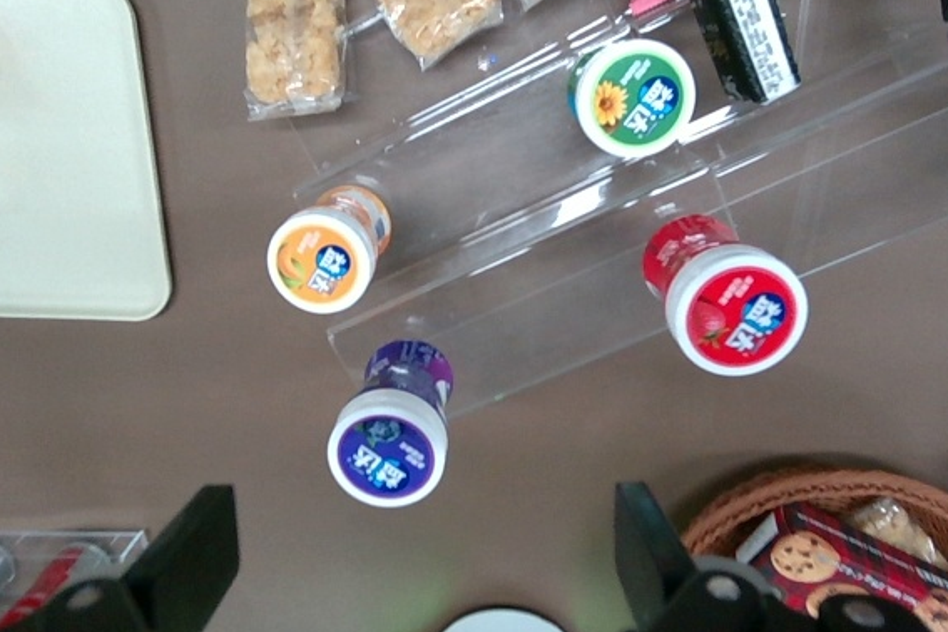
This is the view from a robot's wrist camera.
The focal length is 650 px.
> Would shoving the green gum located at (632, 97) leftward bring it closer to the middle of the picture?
yes
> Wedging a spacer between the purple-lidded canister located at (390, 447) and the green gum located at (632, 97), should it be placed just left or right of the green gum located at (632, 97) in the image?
left
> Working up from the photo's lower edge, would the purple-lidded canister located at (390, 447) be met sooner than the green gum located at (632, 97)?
yes
